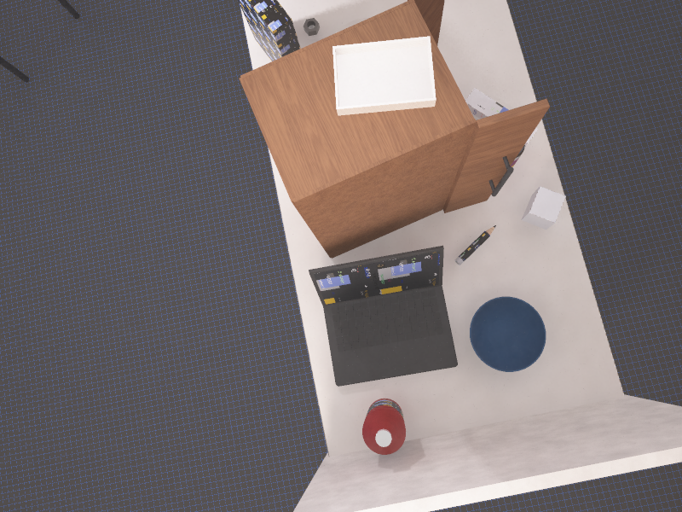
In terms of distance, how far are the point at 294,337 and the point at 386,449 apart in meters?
1.181

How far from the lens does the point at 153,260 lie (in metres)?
2.302

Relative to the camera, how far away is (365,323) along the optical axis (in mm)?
1338

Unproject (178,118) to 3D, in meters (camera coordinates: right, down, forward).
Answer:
(-0.726, -0.616, 2.400)

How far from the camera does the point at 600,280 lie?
6.960 ft

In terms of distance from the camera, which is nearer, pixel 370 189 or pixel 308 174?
pixel 308 174

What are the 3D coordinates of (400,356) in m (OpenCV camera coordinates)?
(0.145, 0.246, 1.317)

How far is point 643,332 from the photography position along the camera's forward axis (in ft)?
6.808

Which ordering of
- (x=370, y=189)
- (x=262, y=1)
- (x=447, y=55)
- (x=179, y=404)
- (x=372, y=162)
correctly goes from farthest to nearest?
(x=179, y=404) > (x=447, y=55) > (x=262, y=1) > (x=370, y=189) > (x=372, y=162)

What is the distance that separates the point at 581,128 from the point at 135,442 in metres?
2.242

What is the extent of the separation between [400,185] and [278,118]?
266mm

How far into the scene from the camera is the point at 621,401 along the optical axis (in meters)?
1.216

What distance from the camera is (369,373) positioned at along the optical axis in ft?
4.321

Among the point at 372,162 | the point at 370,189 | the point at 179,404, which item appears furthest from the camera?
the point at 179,404

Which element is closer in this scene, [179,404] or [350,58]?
[350,58]

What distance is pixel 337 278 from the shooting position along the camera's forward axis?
123.5cm

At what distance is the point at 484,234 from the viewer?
134.1 centimetres

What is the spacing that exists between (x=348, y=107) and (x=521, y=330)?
758 millimetres

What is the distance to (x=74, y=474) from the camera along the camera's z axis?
2.183 meters

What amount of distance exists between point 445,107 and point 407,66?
90mm

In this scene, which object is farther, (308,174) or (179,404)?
(179,404)

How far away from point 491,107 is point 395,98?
2.027 ft

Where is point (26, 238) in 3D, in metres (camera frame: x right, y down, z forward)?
(-1.392, -0.077, 2.372)
